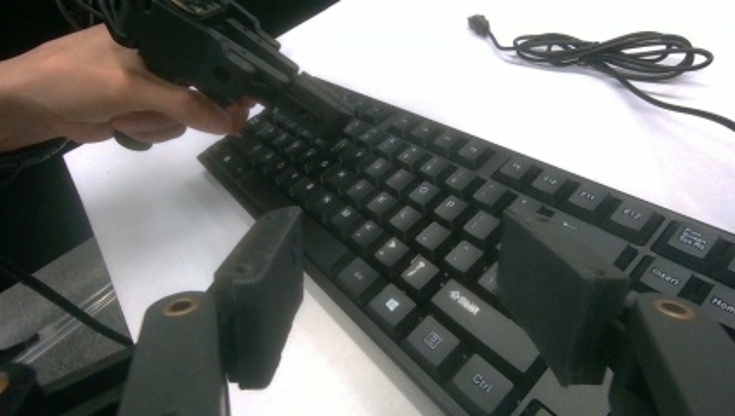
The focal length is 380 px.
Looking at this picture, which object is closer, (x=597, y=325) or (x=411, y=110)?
(x=597, y=325)

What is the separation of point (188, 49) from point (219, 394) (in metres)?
0.188

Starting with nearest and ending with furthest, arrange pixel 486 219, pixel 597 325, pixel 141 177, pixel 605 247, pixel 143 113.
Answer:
pixel 597 325, pixel 605 247, pixel 486 219, pixel 143 113, pixel 141 177

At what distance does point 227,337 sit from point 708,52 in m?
0.306

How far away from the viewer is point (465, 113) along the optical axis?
27.9cm

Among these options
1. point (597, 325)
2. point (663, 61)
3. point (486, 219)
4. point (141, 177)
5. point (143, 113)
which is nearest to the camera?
point (597, 325)

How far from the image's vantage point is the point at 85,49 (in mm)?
212

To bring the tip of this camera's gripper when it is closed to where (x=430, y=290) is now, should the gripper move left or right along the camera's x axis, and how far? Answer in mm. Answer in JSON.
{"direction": "right", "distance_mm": 19}

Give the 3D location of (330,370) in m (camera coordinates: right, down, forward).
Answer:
(-0.017, 0.074, 0.172)

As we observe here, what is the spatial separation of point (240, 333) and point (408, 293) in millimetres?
112

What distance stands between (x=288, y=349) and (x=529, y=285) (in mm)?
135

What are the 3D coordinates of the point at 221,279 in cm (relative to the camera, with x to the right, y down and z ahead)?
(-2.7, 1.3, 6.9)

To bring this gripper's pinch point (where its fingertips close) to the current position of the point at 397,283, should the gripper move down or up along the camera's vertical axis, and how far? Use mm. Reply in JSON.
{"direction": "down", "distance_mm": 29}

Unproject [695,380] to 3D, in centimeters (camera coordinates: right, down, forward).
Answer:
(4.4, 2.3, 5.0)

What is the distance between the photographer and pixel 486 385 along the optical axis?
0.133 metres

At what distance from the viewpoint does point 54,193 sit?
1.104 metres

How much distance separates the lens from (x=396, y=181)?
0.706 ft

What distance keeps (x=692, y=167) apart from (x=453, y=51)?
219mm

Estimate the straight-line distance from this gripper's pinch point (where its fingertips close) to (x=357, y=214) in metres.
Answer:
0.096

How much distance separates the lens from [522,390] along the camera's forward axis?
5.16 inches

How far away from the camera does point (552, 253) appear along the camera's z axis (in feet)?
0.250

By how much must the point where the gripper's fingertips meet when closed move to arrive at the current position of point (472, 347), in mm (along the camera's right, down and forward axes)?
(32, 48, 35)

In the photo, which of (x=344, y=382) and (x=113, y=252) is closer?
(x=344, y=382)

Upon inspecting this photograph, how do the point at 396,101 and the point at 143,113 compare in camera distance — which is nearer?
the point at 143,113

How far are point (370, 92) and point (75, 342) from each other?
1.203m

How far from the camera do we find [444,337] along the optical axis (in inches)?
5.85

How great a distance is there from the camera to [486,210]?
18.8 cm
